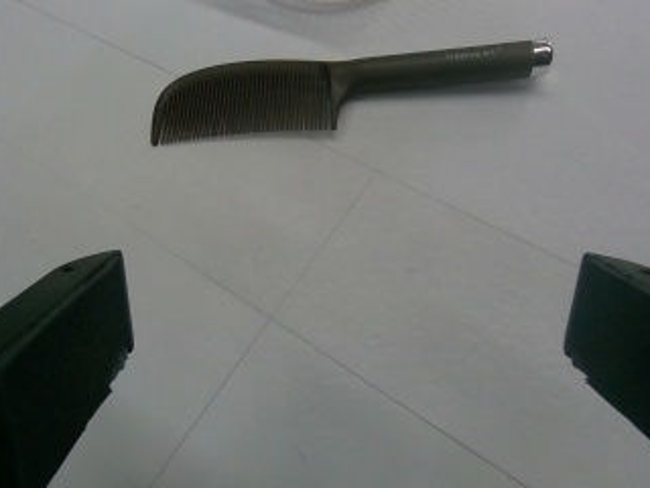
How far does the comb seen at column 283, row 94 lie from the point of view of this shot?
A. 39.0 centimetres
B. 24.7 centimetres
B
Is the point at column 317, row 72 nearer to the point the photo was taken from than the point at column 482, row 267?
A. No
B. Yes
A
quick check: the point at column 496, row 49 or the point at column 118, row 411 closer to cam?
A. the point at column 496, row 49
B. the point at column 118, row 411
B
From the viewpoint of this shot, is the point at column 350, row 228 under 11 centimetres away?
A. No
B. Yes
A
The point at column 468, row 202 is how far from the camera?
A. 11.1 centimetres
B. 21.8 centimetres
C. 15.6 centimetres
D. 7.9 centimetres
B
